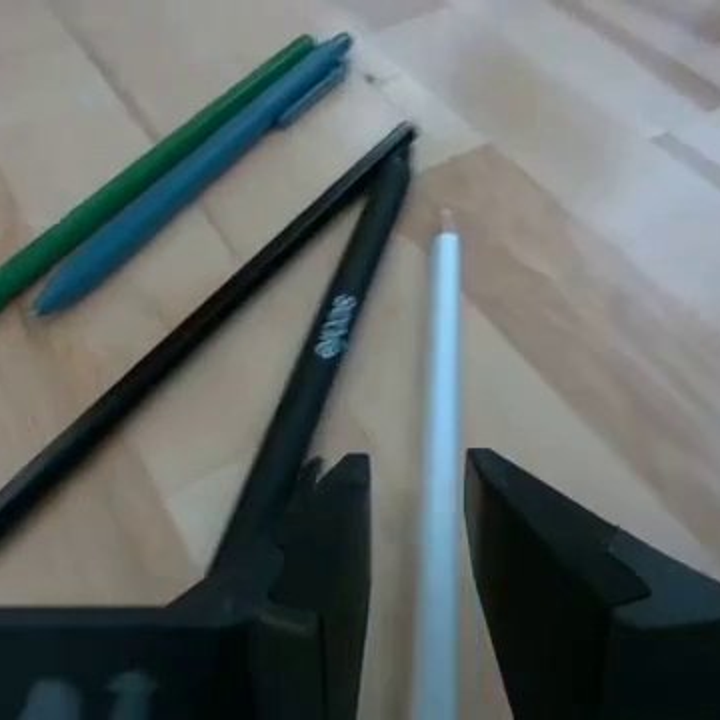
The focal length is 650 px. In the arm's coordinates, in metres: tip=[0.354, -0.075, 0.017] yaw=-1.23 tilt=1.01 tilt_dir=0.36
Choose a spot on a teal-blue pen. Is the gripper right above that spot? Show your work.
Teal-blue pen: at (315, 77)
Where the gripper would land: (407, 541)
Error right in the image ≈ -0.025 m
Error up in the image ≈ 0.158 m
Image right, in the arm's axes = (cos(yaw), sin(yaw)) = (cos(-1.23), sin(-1.23)) = (0.334, -0.942)
Image up, in the arm's axes = (-sin(yaw), cos(yaw)) = (0.942, 0.334)
Move = error right × image right + error up × image up = -0.025 × (0.334, -0.942) + 0.158 × (0.942, 0.334) = (0.140, 0.076) m
Target = tip + move = (0.354, -0.075) + (0.140, 0.076) = (0.494, 0.001) m
Length of the move = √(0.140² + 0.076²) = 0.159 m
Lined up (within 0.02 m)? 0.159 ≥ 0.02, so no
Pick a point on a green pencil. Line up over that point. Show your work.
Green pencil: at (21, 271)
Where the gripper would land: (407, 541)
Error right in the image ≈ -0.096 m
Error up in the image ≈ 0.069 m
Image right, in the arm's axes = (cos(yaw), sin(yaw)) = (cos(-1.23), sin(-1.23)) = (0.334, -0.942)
Image up, in the arm's axes = (-sin(yaw), cos(yaw)) = (0.942, 0.334)
Move = error right × image right + error up × image up = -0.096 × (0.334, -0.942) + 0.069 × (0.942, 0.334) = (0.033, 0.113) m
Target = tip + move = (0.354, -0.075) + (0.033, 0.113) = (0.387, 0.038) m
Length of the move = √(0.033² + 0.113²) = 0.118 m
Lined up already (within 0.02 m)? 0.118 ≥ 0.02, so no
